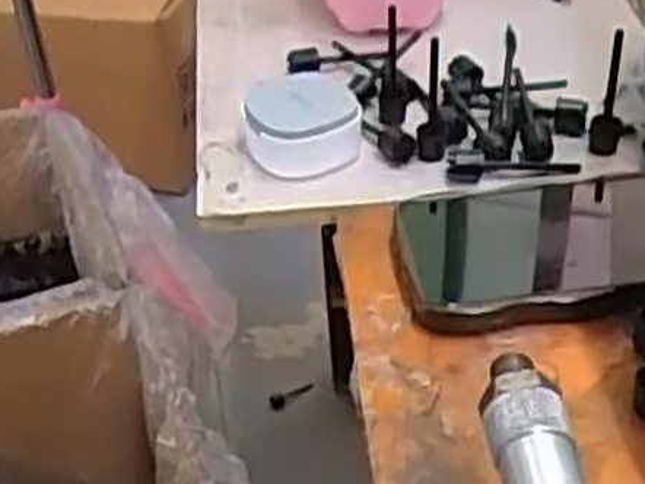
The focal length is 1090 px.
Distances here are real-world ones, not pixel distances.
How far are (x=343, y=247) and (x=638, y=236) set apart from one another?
166 mm

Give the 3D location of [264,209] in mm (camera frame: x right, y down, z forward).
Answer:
(-27, -15, 512)

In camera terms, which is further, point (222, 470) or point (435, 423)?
point (222, 470)

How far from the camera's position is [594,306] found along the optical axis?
0.427 meters

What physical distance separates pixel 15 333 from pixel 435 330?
49.5cm

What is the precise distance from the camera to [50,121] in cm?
109.2

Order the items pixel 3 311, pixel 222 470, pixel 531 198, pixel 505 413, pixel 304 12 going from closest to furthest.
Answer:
1. pixel 505 413
2. pixel 531 198
3. pixel 304 12
4. pixel 222 470
5. pixel 3 311

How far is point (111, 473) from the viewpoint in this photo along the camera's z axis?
0.909m

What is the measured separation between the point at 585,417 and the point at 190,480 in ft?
1.240

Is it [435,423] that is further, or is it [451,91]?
[451,91]

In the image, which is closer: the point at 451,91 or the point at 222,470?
the point at 451,91

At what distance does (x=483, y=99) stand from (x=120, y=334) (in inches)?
16.18

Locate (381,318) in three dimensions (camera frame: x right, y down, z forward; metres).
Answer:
(0.024, 0.031, 0.443)

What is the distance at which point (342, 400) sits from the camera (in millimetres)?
1370

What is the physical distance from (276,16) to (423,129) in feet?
0.511

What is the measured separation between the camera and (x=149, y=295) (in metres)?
0.859

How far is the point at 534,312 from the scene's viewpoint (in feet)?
1.390

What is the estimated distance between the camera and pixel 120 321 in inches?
33.58

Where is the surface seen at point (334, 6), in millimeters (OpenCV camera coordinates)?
(7, -142, 662)

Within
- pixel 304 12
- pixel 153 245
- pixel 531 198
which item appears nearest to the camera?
pixel 531 198

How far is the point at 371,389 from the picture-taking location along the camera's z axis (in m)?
0.412

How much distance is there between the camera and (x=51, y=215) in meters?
1.139

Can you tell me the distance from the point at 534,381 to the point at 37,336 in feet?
1.983
